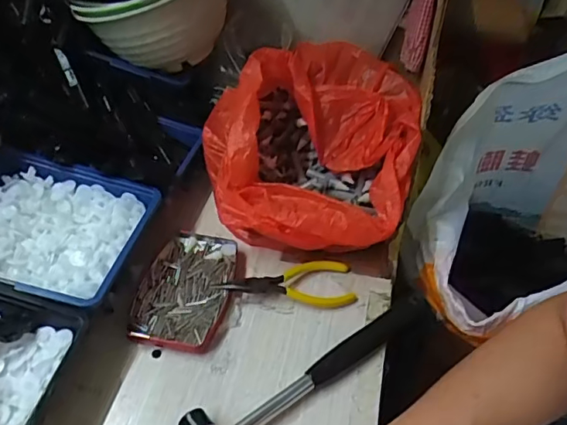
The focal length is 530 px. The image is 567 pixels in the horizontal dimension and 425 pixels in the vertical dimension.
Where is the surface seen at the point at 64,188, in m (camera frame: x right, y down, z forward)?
(-0.207, -0.023, 0.499)

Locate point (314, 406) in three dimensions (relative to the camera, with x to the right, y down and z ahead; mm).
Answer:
(24, 150, 407)

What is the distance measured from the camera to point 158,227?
0.52 m

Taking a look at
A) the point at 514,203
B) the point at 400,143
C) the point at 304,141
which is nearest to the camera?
the point at 400,143

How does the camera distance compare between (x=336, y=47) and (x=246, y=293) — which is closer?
(x=246, y=293)

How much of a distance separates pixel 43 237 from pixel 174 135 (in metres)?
0.18

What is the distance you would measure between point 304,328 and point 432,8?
36.9cm

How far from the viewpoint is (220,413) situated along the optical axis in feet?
1.32

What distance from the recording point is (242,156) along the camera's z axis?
0.48m

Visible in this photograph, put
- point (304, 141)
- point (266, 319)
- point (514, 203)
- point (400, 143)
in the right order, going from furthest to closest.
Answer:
1. point (514, 203)
2. point (304, 141)
3. point (400, 143)
4. point (266, 319)

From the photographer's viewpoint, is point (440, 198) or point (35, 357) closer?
point (35, 357)

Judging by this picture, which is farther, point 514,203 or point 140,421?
point 514,203

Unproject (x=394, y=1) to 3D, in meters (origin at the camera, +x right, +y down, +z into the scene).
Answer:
(0.129, -0.245, 0.613)

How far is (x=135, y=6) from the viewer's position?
0.47 meters

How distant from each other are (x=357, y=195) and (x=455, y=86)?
986mm

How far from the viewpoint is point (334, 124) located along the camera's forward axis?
56.1 cm

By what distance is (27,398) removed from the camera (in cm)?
37.3

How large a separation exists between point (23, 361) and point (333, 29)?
1.598ft

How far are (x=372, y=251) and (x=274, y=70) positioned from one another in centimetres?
21.5

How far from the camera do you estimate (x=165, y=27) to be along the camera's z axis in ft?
1.64

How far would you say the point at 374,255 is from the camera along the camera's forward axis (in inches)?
19.82

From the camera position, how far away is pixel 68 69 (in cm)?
55.2

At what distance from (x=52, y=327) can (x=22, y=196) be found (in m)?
0.14
